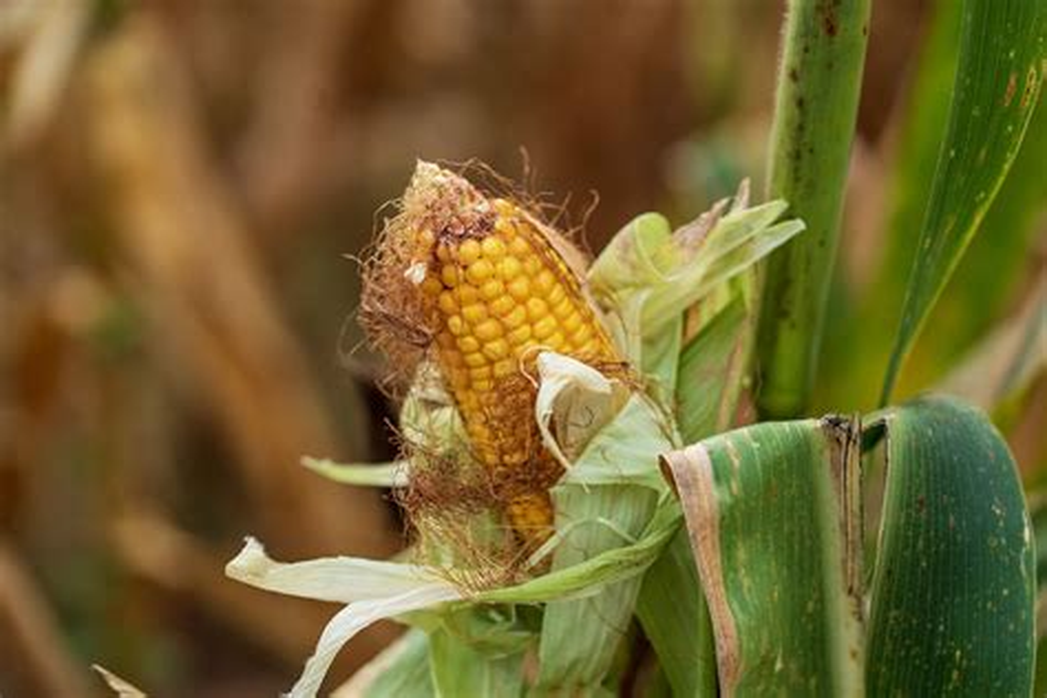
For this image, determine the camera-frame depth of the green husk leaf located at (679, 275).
791 mm.
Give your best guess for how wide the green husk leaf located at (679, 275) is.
32 mm.
